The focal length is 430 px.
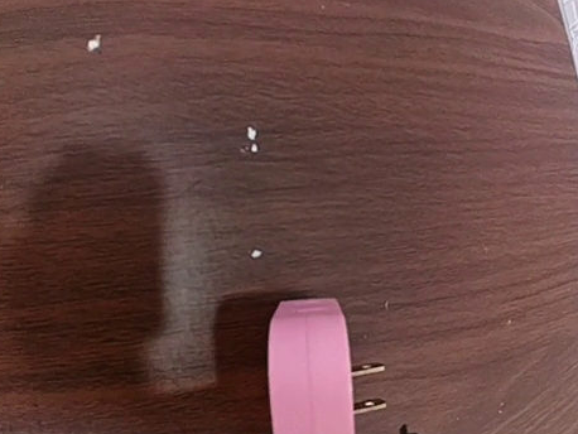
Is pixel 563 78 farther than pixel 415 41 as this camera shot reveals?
Yes

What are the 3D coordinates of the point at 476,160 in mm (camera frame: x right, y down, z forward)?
(81, -25, 173)

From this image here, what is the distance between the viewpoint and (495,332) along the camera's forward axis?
0.171 m

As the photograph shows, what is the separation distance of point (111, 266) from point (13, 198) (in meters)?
0.035

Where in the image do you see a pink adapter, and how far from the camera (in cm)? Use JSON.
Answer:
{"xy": [312, 411], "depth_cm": 8.2}

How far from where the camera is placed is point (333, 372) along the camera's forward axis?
8.5 centimetres

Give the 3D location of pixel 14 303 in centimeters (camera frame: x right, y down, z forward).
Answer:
(-7.7, 2.3, 10.2)

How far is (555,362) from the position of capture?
7.48 inches

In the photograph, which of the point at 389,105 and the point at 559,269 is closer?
the point at 389,105

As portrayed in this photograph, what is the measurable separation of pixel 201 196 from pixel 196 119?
24 millimetres

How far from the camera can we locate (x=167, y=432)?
11.5 centimetres

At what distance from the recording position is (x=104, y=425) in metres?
0.108

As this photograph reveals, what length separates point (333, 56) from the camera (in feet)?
0.485

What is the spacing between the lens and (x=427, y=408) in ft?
0.501

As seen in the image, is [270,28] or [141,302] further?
[270,28]

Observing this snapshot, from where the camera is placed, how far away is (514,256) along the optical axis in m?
0.179

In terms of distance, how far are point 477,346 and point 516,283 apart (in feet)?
0.124

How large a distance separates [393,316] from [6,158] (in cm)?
13.7
